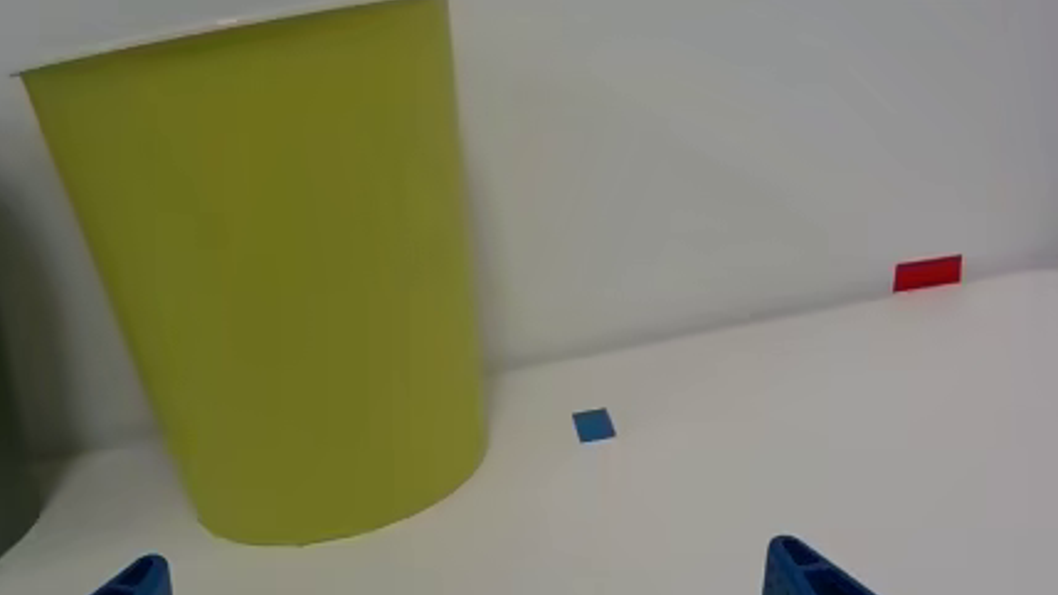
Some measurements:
Operator: What's the camera depth reading for the yellow-green bin?
Robot: 40.7 cm
Operator: I need the width of the yellow-green bin.
Robot: 17.2 cm
